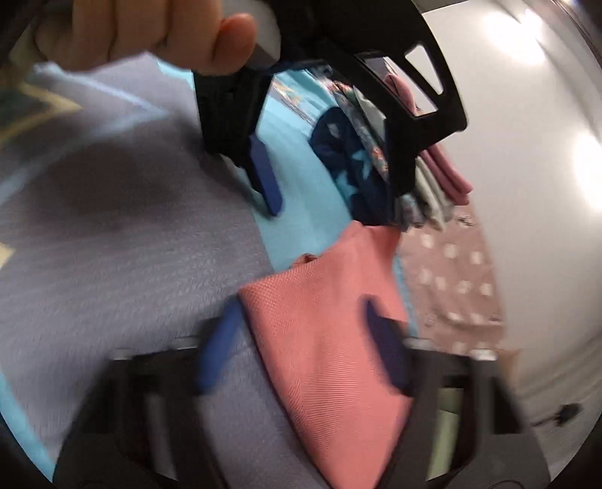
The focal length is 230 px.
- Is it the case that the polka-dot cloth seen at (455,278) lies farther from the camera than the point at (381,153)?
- yes
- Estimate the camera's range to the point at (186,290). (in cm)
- 7.1 centimetres from the camera.
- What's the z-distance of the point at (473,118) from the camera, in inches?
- I'd say 37.8 inches.
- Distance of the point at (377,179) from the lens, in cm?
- Around 27.3 centimetres.
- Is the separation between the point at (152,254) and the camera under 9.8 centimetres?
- yes
